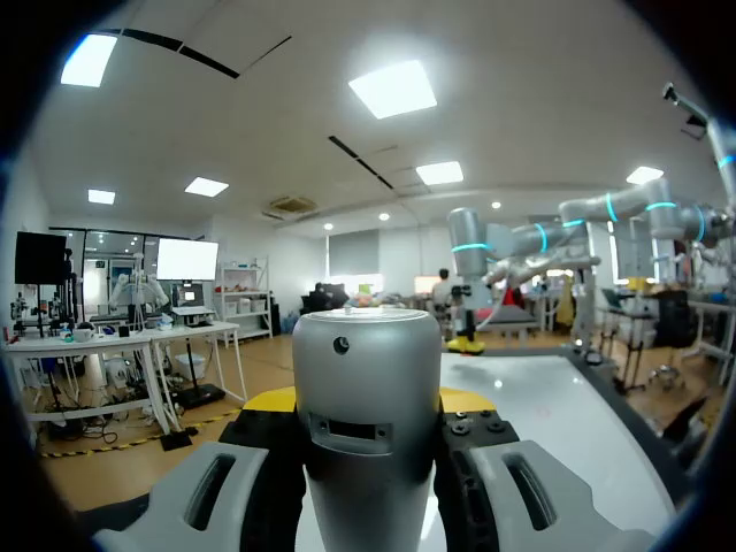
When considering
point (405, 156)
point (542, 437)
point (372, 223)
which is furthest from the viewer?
point (372, 223)

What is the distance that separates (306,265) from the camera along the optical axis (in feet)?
20.100

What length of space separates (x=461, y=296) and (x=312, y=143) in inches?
100.42

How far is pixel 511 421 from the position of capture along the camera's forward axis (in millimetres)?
346

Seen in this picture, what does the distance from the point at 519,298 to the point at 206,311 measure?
450.1 cm

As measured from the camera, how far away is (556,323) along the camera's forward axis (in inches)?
153.79

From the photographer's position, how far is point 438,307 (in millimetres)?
4221

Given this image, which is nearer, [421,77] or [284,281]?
[421,77]

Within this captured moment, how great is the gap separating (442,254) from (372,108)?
392.1cm

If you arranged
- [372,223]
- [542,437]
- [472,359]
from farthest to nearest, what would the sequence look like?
[372,223]
[472,359]
[542,437]

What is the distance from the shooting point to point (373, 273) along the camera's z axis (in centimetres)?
570.4

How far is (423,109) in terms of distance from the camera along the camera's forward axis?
1.855 meters

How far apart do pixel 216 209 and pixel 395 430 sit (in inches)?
201.28

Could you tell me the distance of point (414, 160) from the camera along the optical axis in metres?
2.891

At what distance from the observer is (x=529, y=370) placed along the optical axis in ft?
1.862

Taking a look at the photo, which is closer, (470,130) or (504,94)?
(504,94)

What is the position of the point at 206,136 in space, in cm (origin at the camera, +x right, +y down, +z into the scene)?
(-178.2, -158.1, 177.8)

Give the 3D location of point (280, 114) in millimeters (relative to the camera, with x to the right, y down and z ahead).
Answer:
(-887, -1614, 1775)

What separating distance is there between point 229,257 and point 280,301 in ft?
5.343

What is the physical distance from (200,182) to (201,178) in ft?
0.357

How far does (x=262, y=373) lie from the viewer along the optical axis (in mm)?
2648

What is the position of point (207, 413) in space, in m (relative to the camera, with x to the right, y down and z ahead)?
(-1.402, 1.091, 1.490)

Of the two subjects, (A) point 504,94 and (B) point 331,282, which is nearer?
(A) point 504,94
